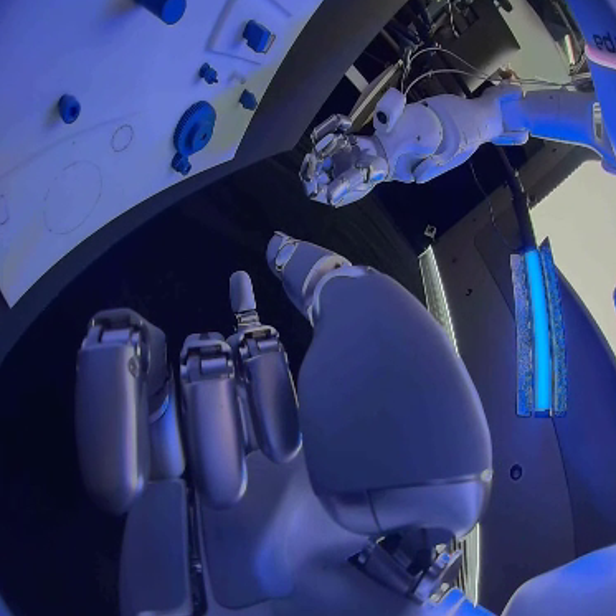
real distance the surface at column 311, row 215 to the surface at column 496, row 291 (m): 1.54
measured depth of the surface at column 397, row 213 (m): 2.55
the surface at column 311, row 215 or the surface at column 496, row 291 nearer camera: surface at column 311, row 215
the surface at column 291, row 197 distance from viewpoint (m): 1.14
